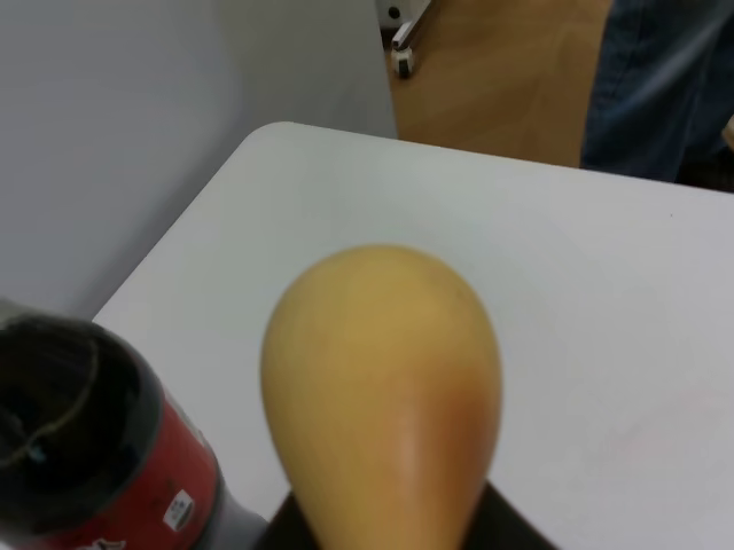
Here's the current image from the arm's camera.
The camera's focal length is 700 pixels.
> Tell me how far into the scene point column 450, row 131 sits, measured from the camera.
138.9 cm
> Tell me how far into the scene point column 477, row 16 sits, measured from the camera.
168.3 cm
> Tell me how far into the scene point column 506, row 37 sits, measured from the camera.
159.5 cm
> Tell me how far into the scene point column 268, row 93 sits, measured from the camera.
60.2 cm
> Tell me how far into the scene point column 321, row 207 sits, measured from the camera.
51.4 cm
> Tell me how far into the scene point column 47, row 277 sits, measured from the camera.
44.7 cm
